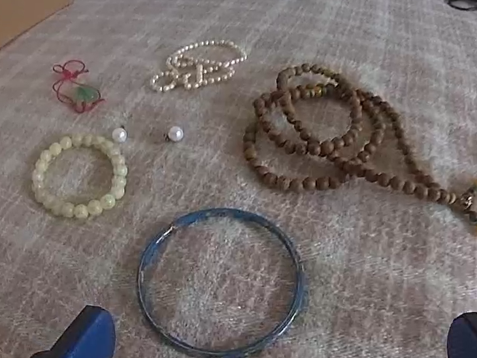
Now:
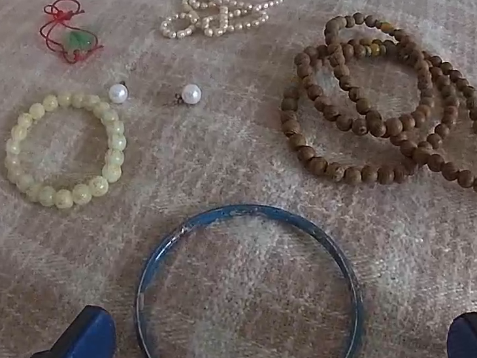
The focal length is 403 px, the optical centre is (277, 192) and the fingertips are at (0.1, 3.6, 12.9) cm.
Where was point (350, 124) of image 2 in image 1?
[294, 148]
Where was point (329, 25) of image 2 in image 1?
[280, 75]
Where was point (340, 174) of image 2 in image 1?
[286, 184]
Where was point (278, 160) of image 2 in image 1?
[241, 177]
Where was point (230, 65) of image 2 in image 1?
[205, 110]
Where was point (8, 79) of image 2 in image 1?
[28, 125]
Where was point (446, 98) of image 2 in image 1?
[374, 123]
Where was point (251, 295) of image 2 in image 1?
[221, 269]
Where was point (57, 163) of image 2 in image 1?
[73, 187]
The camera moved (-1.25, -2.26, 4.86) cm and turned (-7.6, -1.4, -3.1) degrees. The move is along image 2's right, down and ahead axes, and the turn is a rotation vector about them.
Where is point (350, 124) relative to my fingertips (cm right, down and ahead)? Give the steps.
Match in image 1: (294, 148)
Lens distortion: small
Without the rotation = (294, 148) rotated by (7.6, 1.4, 3.1) degrees = (308, 94)
Shift in x = 308 - 350 = -42 px
Pixels from centre = 308 - 277 = 31 px
Depth = (focal length · move right - pixels from centre · move ahead) / shift = (403 · (-1.25) - 31 · 4.86) / (-42) = (-503.75 - 150.66) / (-42) = -654.41 / (-42) = 15.6 cm
Right of the camera = (x - centre x) · depth / focal length = (350 - 277) · 15.6 / 403 = 2.8 cm
Down from the camera = (y - centre y) · depth / focal length = (124 - 192) · 15.6 / 403 = -2.6 cm
Offset = (right, down, depth) - fingertips = (2.8, -2.6, 15.6) - (0.1, 3.6, 12.9) = (2.7, -6.2, 2.7) cm
If I closed now, would that point be between the fingertips? no
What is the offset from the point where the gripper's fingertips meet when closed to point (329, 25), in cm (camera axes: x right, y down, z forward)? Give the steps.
Match in image 1: (280, 75)
Lens distortion: too large to triangulate
Depth ≈ 17.9 cm
Right of the camera ≈ 2.5 cm
Down from the camera ≈ -8.0 cm
Offset = (right, down, depth) - fingertips = (2.5, -8.0, 17.9) - (0.1, 3.6, 12.9) = (2.4, -11.6, 5.0) cm
If I closed now, would that point be between the fingertips? no
